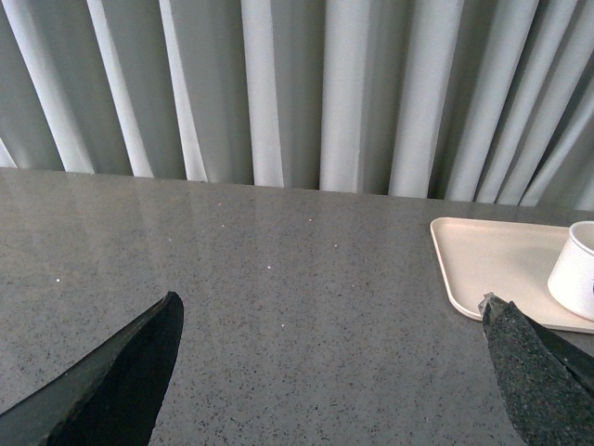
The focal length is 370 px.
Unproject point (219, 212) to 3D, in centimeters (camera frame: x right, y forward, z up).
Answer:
(-13.3, 64.2, 2.8)

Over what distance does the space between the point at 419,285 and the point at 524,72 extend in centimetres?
35.9

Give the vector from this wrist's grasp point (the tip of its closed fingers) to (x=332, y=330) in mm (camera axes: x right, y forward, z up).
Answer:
(31, 307, -91)

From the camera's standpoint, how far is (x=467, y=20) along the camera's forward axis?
537 millimetres

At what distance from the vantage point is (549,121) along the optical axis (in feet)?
1.87

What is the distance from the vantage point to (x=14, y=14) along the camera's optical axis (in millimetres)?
596

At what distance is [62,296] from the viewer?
0.45 metres

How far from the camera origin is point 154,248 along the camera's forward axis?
0.54m

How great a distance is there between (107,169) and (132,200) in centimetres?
17.2

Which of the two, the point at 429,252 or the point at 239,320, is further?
the point at 429,252

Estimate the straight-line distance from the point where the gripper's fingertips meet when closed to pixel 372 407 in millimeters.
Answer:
275

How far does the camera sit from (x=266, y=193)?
70.6cm

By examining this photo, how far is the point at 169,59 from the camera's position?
59.3cm

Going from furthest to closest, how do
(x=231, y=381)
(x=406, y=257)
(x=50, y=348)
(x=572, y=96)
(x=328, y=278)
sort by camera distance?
1. (x=572, y=96)
2. (x=406, y=257)
3. (x=328, y=278)
4. (x=50, y=348)
5. (x=231, y=381)

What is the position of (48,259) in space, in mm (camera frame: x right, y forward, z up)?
(-349, 517, -44)

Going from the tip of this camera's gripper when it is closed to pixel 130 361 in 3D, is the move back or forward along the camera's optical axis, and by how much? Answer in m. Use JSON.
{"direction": "back", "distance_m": 0.028}

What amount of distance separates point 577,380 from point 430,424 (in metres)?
0.29

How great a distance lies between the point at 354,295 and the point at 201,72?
0.44 metres

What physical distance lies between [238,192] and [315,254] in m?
0.24

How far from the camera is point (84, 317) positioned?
42.2cm

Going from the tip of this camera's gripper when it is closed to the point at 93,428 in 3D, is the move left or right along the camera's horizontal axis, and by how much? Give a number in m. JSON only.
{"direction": "left", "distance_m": 0.044}

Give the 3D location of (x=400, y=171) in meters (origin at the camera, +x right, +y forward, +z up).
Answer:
(0.191, 0.677, 0.105)

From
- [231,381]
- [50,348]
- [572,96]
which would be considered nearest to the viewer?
[231,381]

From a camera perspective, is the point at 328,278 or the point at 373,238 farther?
the point at 373,238

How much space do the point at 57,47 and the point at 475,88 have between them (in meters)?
0.71

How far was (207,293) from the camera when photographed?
1.505 ft

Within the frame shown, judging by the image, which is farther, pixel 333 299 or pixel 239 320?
pixel 333 299
